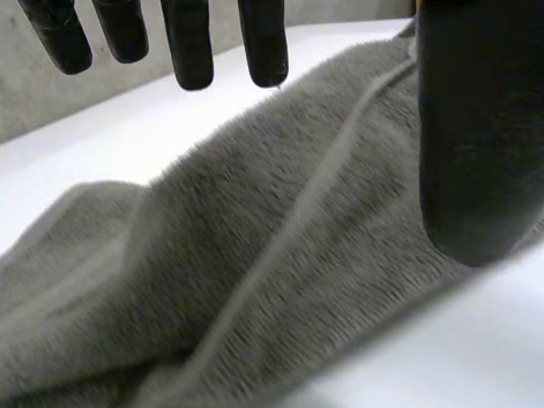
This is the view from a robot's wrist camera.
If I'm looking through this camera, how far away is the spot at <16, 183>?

The range from the camera to the spot at <16, 183> is 51.6 centimetres.

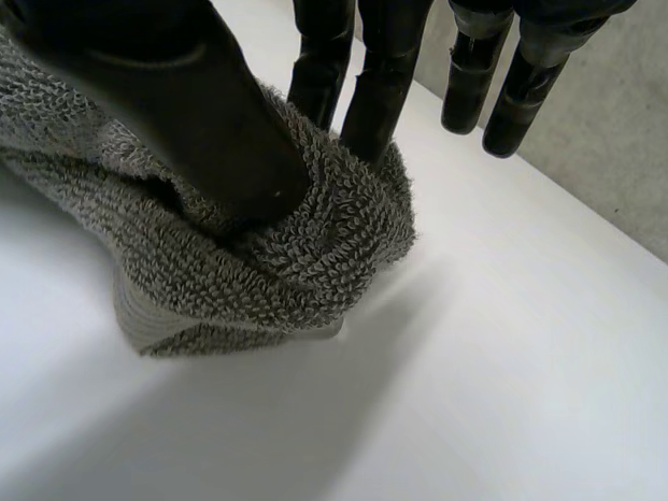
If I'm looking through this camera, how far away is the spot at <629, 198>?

The range from the camera to the spot at <629, 198> is 56.9 centimetres.

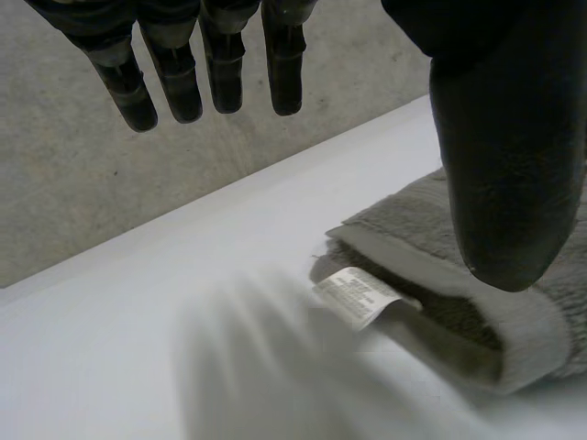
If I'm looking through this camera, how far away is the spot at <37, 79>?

The range from the camera to the spot at <37, 79> is 54.5 centimetres.

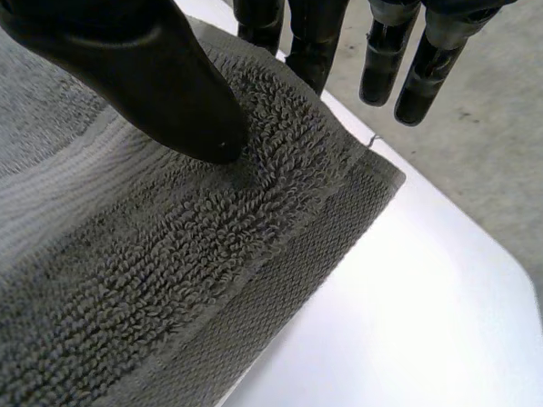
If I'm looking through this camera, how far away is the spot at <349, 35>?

The range from the camera to the spot at <349, 35> is 56.6 centimetres.

